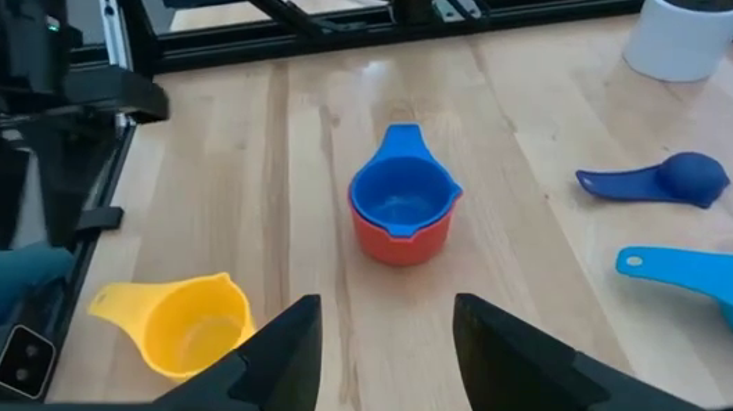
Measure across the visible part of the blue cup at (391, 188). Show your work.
True span ~ 7.6 cm
Edges: (358, 211), (435, 159)
Apparent span = sqrt((435 - 358)**2 + (211 - 159)**2) = 93 px
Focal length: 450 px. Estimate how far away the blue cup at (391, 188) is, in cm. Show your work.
Distance from the camera = focal length * true span / apparent span = 450 * 7.6 / 93 = 36.8 cm
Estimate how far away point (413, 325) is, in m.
0.336
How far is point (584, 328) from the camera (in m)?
0.322
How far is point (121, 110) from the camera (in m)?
0.253
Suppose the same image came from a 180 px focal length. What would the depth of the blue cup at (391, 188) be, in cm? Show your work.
Distance from the camera = focal length * true span / apparent span = 180 * 7.6 / 93 = 14.7 cm
